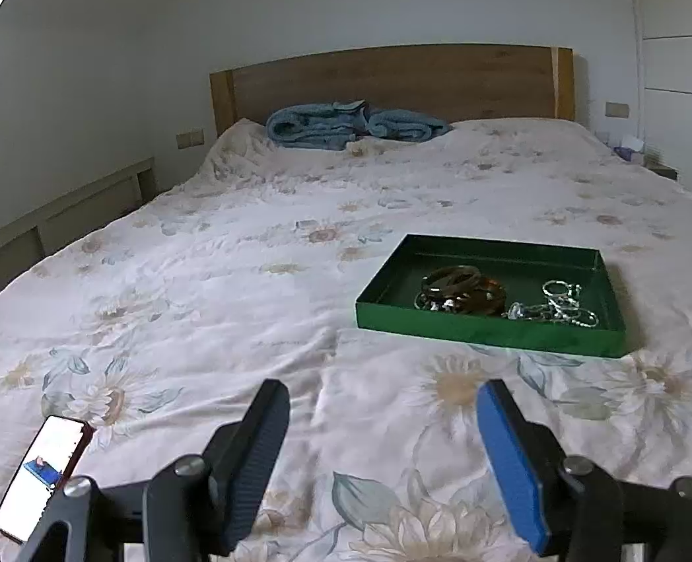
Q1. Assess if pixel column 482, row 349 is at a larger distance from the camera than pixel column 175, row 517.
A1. Yep

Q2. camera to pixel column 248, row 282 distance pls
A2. 613 mm

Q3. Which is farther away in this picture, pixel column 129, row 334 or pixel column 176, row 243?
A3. Pixel column 176, row 243

